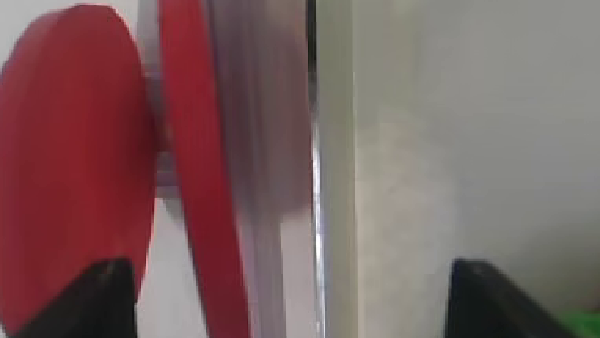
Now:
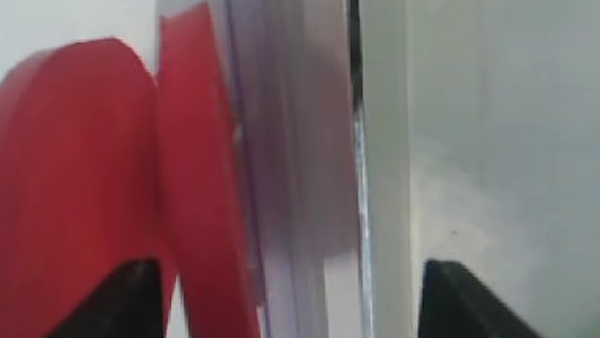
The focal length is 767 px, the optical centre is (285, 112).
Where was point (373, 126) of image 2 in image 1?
[324, 95]
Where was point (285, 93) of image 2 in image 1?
[250, 66]
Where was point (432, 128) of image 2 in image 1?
[374, 97]
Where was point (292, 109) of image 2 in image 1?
[256, 80]
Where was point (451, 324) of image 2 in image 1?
on the gripper
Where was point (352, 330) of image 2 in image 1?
[304, 278]
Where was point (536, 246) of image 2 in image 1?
[459, 199]
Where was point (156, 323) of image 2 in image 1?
on the gripper
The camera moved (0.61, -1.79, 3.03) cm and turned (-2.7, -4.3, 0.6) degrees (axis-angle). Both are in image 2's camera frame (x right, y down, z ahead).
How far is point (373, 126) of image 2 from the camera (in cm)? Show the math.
Match in image 1: (324, 95)
Lens distortion: small
With the camera's turn undone = (324, 95) rotated by (2.7, 4.3, -0.6) degrees = (382, 58)
Parallax in y = 58 - 126 = -68 px
Pixels from centre = 58 - 112 = -54 px
Depth = (focal length × move down - pixels from centre × move ahead) / parallax = (767 × (-1.79) - (-54) × 3.03) / (-68) = (-1372.93 - (-163.62)) / (-68) = -1209.31 / (-68) = 17.8 cm
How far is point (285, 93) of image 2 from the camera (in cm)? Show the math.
Match in image 1: (250, 66)
Lens distortion: small
With the camera's turn undone = (250, 66) rotated by (2.7, 4.3, -0.6) degrees = (307, 30)
Parallax in y = 30 - 93 = -63 px
Pixels from centre = 30 - 112 = -82 px
Depth = (focal length × move down - pixels from centre × move ahead) / parallax = (767 × (-1.79) - (-82) × 3.03) / (-63) = (-1372.93 - (-248.46)) / (-63) = -1124.47 / (-63) = 17.8 cm
